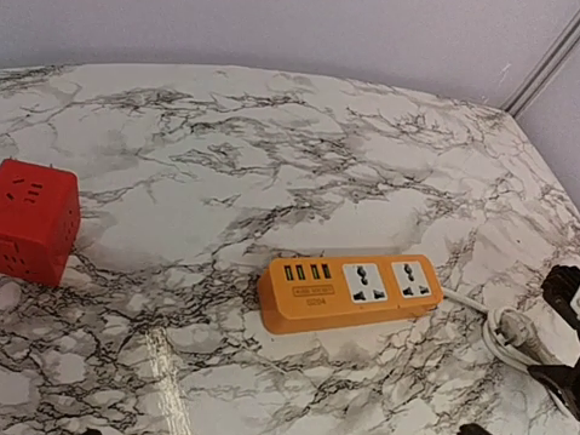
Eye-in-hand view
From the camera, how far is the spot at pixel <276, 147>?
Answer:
424 mm.
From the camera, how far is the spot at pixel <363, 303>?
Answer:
304 mm.
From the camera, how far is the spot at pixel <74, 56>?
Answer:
407 mm.
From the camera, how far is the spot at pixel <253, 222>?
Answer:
354 mm.
